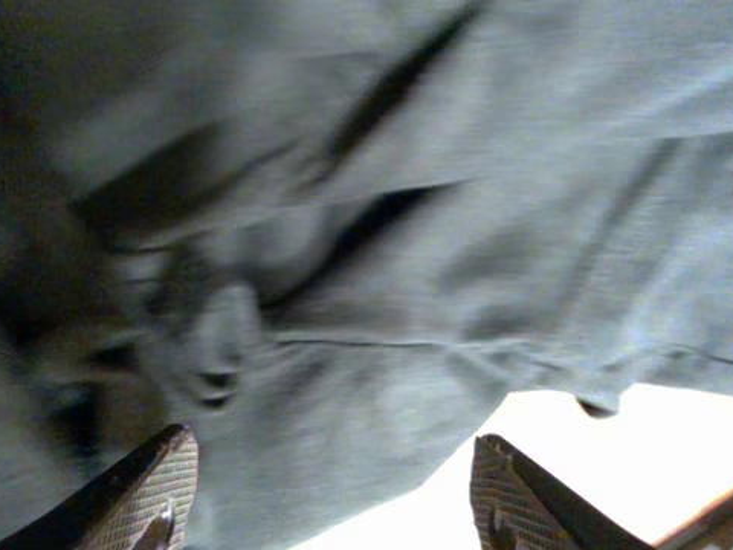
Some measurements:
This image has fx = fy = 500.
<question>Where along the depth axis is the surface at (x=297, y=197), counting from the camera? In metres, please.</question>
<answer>About 0.113 meters.</answer>
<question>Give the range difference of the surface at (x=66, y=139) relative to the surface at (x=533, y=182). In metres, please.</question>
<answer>About -0.039 meters.</answer>
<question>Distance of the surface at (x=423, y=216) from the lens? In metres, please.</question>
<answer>About 0.131 meters.</answer>
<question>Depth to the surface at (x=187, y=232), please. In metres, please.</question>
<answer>About 0.112 meters.</answer>
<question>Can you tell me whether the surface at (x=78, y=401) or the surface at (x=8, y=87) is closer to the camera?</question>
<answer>The surface at (x=8, y=87).</answer>
